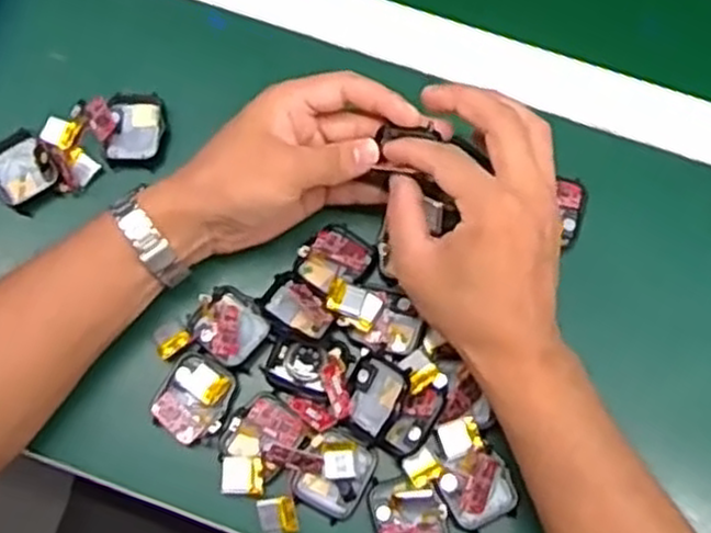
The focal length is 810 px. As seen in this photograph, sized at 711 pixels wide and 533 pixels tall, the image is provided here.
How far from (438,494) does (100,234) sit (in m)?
0.225

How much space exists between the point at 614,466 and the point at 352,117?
0.723ft

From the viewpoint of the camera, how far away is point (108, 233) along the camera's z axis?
0.422 m

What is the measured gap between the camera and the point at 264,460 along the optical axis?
0.434 m

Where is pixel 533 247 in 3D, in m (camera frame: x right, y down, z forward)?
(0.085, -0.009, 0.389)

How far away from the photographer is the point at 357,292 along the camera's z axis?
455 millimetres

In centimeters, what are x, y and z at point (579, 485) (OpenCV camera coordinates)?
(10.6, 10.4, 38.5)

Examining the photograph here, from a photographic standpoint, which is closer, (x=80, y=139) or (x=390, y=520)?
(x=390, y=520)

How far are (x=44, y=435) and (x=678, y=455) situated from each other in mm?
351

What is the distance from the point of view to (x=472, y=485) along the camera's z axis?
17.09 inches

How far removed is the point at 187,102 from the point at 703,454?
38.0 centimetres

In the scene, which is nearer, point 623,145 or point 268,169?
point 268,169

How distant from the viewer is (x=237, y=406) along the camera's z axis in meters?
0.449

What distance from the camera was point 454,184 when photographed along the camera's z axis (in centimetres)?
39.2

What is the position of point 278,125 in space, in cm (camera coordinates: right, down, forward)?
(-4.1, -7.5, 43.0)

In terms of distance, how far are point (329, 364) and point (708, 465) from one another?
0.219m

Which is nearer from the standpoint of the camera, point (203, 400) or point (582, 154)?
point (203, 400)

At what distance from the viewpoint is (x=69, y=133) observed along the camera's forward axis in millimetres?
490

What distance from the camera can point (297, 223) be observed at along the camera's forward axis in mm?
471

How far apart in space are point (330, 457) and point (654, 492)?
162mm

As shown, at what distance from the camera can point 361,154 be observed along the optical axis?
431 millimetres
